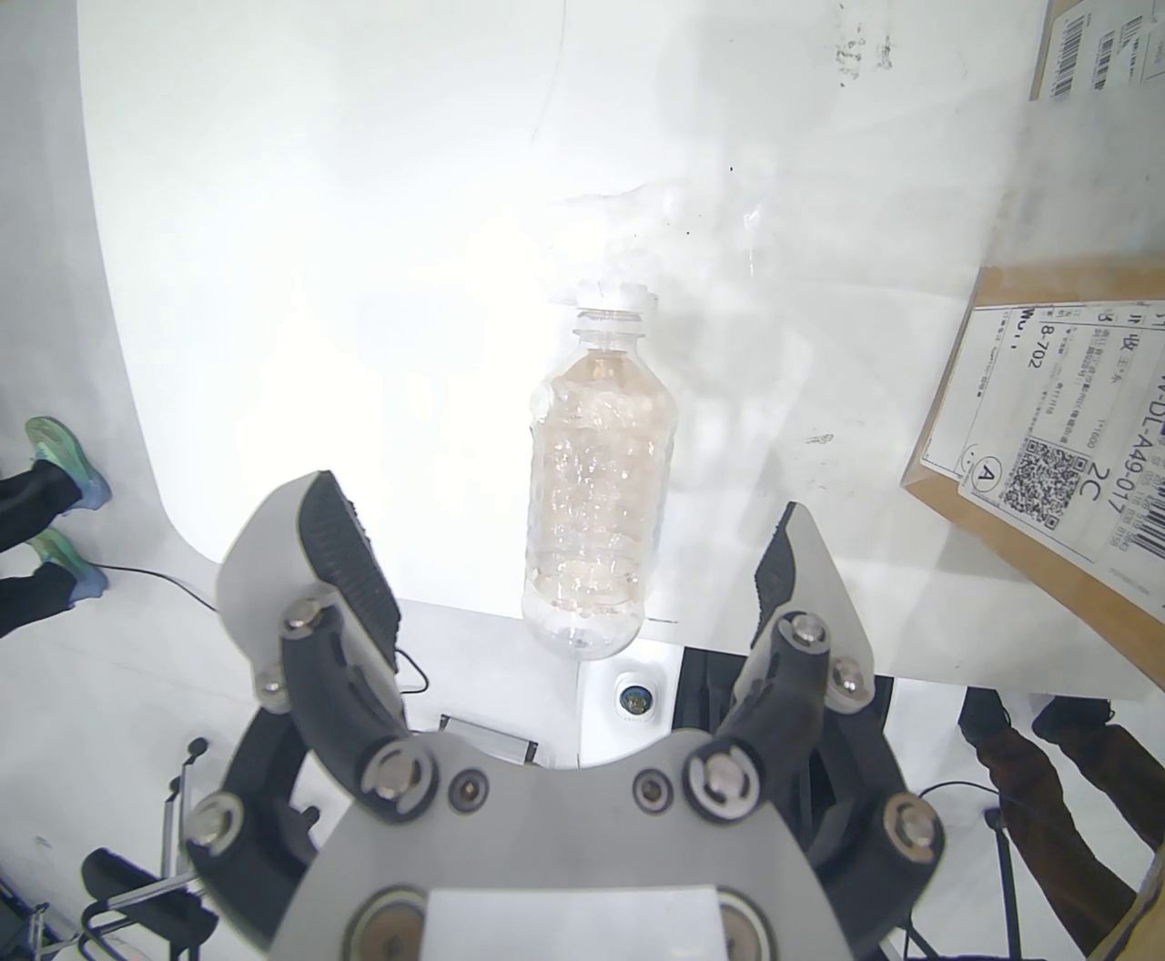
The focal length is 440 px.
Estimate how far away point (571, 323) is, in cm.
22.3
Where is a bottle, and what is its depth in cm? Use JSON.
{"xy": [604, 415], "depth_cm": 18.0}
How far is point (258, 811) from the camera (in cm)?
6.5
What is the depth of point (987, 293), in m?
0.182
